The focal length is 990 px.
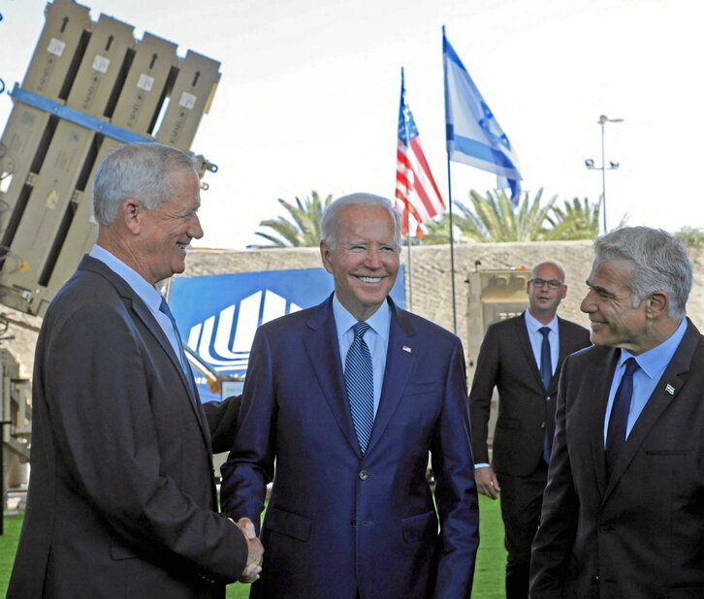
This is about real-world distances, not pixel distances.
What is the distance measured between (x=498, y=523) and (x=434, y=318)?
16.5 meters

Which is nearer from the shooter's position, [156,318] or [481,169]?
[156,318]

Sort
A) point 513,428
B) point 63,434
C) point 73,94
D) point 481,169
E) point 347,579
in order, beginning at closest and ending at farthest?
point 63,434
point 347,579
point 513,428
point 73,94
point 481,169

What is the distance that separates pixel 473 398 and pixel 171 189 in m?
3.76

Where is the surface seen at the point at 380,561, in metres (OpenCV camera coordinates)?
(0.08, 0.71, 2.69)

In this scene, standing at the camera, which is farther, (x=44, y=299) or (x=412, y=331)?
(x=44, y=299)

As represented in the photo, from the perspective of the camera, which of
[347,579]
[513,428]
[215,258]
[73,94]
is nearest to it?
[347,579]

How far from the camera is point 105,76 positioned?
911cm

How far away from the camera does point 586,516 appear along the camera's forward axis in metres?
2.91

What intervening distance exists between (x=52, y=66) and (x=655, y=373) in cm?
747

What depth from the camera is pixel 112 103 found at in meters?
9.21

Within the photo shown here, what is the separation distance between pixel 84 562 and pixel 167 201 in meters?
0.89

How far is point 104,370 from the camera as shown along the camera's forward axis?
220cm

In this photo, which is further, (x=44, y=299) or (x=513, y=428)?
(x=44, y=299)

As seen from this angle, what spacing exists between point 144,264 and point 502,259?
23071mm

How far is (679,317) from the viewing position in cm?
292

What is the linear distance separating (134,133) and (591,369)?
6857mm

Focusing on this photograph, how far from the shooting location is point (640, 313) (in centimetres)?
286

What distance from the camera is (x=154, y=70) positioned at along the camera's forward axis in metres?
9.23

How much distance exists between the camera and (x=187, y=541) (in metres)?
2.24

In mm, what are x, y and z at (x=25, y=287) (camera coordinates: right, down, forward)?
(-3059, -114, 9258)

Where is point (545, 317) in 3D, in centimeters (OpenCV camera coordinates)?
(117, 11, 600)

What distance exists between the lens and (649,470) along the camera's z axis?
2.74 m
